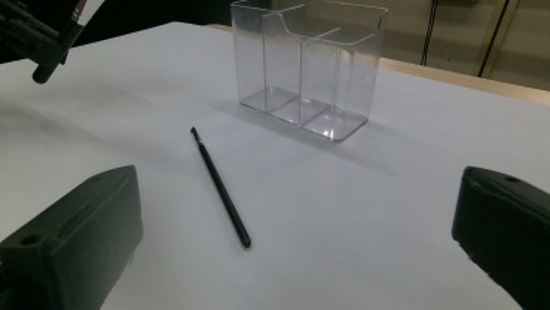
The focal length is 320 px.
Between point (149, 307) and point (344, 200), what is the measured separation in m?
0.136

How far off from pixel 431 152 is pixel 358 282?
0.146 m

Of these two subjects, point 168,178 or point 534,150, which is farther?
point 534,150

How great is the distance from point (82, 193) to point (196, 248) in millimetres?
132

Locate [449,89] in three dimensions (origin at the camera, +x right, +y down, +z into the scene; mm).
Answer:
(196, -74, 367)

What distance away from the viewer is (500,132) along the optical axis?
0.955 feet

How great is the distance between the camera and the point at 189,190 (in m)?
0.234

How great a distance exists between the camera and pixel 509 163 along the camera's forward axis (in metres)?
0.255

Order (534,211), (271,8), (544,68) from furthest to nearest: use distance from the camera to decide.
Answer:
(544,68), (271,8), (534,211)

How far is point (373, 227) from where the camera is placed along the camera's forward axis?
0.204 m

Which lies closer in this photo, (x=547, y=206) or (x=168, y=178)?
(x=547, y=206)

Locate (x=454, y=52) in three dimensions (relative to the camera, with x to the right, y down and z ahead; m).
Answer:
(0.735, -0.421, 1.338)

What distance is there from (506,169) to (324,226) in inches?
6.09

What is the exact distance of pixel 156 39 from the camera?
1.817 feet

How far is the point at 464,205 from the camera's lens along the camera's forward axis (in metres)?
0.082

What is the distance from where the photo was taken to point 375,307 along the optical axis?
0.161 meters

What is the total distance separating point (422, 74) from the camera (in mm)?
461

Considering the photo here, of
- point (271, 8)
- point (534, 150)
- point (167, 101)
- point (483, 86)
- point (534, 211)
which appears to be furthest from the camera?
point (483, 86)

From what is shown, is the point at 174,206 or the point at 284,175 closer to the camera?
the point at 174,206

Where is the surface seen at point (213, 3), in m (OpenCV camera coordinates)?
(-0.217, -0.532, 1.125)

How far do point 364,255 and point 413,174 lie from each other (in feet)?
0.297

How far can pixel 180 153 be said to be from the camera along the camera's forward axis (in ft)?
0.896

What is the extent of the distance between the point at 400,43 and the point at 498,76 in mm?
404
